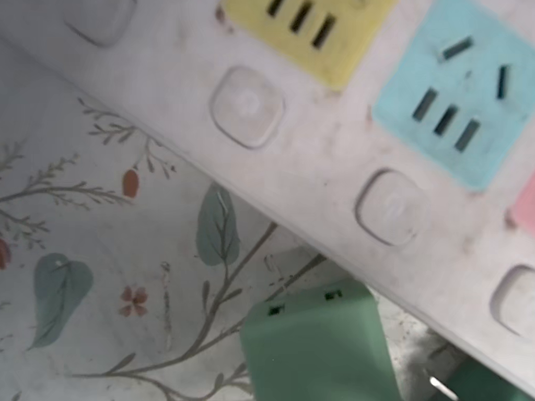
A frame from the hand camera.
Operator: The camera is staying still. Which way should the blue square socket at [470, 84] move so it's centred from side to side in the photo?
Robot: left
Operator: If someone slid the white power strip over to the blue square socket, would it travel up or down in the frame?
Robot: up
Operator: Does the blue square socket measure wider than 44 mm?
Robot: nope
Operator: Which direction must the white power strip be moved, horizontally, to be centred in the photograph?
Robot: left
